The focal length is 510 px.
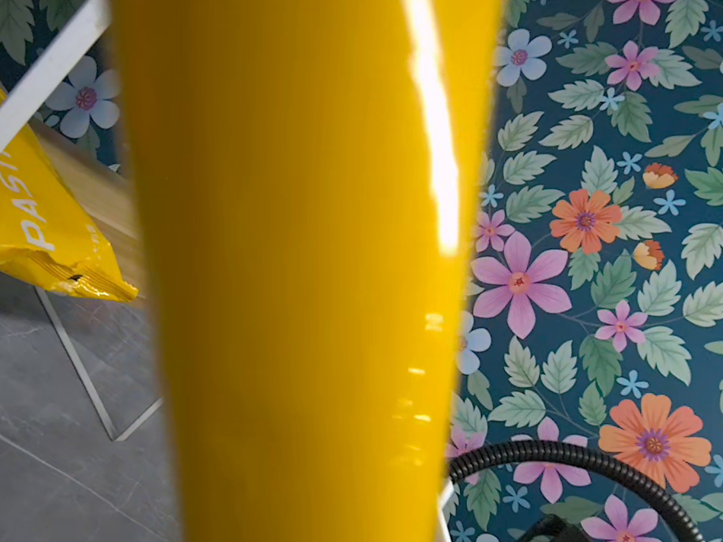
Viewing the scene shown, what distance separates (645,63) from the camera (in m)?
0.803

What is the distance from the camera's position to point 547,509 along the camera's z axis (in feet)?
2.218

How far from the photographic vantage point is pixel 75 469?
15.84 inches

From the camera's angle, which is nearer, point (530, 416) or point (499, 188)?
point (530, 416)

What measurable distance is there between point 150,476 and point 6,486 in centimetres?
16.5

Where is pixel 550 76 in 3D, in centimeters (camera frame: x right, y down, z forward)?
(27.5, -26.4, 83.7)

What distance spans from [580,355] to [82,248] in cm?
65.0

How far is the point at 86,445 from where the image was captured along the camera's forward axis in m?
0.435

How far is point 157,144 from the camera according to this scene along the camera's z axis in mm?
49

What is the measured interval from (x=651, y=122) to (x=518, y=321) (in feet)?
1.016

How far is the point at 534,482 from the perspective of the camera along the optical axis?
2.262 ft

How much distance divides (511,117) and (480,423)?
436 millimetres

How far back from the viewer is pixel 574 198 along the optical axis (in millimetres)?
776

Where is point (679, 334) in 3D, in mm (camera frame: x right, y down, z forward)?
(405, 82, 693)

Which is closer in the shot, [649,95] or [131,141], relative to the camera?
[131,141]

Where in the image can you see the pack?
[304, 277]

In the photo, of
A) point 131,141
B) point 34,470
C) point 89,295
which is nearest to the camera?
point 131,141

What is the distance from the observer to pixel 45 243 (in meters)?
0.229
